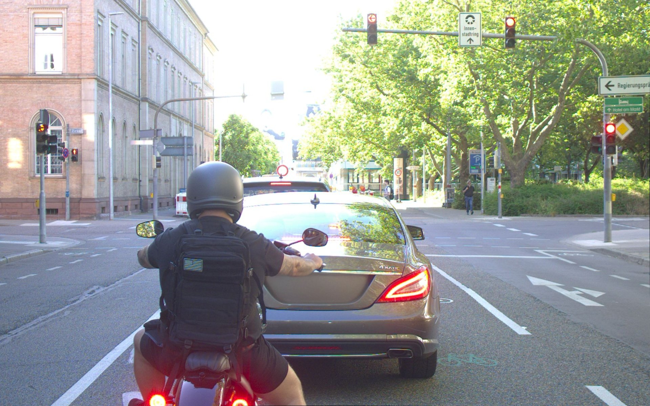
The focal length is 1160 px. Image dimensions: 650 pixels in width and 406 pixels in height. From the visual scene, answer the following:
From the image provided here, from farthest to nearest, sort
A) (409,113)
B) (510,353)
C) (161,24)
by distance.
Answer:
(409,113) → (161,24) → (510,353)

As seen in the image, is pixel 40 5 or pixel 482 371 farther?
pixel 40 5

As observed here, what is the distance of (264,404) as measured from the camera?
17.1 feet

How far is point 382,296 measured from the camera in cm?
792

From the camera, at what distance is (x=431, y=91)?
6983 cm

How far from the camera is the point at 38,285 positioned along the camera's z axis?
18.0m

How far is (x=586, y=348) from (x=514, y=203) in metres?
45.1

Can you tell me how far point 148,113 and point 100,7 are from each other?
1253 cm

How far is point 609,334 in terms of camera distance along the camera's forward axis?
39.3 feet

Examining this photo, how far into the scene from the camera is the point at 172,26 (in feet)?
221

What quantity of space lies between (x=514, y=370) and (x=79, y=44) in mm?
41284

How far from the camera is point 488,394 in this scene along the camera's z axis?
27.9 feet

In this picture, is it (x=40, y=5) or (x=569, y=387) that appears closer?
(x=569, y=387)

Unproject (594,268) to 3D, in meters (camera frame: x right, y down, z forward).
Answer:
(5.16, 1.32, 22.04)

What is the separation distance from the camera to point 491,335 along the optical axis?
11610mm

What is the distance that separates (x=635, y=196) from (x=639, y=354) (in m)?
43.1

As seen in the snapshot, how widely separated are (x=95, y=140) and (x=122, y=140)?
1.14 meters

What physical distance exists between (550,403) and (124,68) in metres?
47.6

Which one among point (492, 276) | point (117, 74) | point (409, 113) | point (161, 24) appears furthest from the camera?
point (409, 113)

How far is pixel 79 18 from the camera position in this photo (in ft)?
158

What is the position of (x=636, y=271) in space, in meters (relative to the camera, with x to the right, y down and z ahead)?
(5.77, 1.33, 21.34)

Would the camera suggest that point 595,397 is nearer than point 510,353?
Yes

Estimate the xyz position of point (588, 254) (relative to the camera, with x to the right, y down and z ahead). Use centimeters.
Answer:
(606, 125, 2640)
